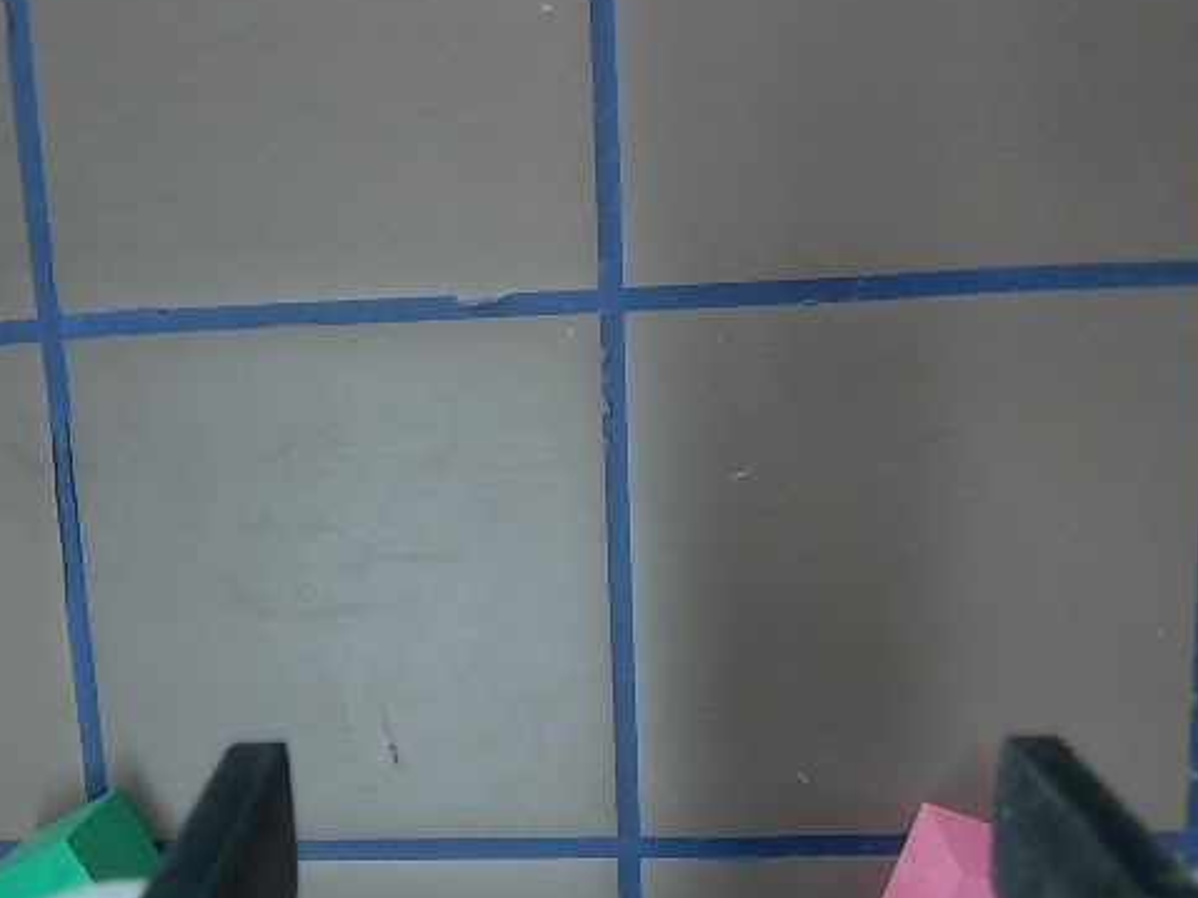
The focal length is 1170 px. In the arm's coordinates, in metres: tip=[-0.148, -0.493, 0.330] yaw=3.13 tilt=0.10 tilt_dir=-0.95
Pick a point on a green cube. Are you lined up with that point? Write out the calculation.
Green cube: pixel (101, 844)
Going straight down, the gripper lands at: (650, 469)
Gap right in the picture ≈ -0.237 m
Gap up in the picture ≈ -0.158 m
Picture right, in the arm's axes = (cos(yaw), sin(yaw)) = (cos(3.13), sin(3.13)) = (-1.000, 0.012)
Picture up, in the arm's axes = (-sin(yaw), cos(yaw)) = (-0.012, -1.000)
Move = gap right × picture right + gap up × picture up = -0.237 × (-1.000, 0.012) + (-0.158) × (-0.012, -1.000) = (0.239, 0.155) m
Goal = tip + move = (-0.148, -0.493) + (0.239, 0.155) = (0.091, -0.338) m
Distance to move = √(0.239² + 0.155²) = 0.285 m
Lined up (within 0.02 m)? 0.285 ≥ 0.02, so no
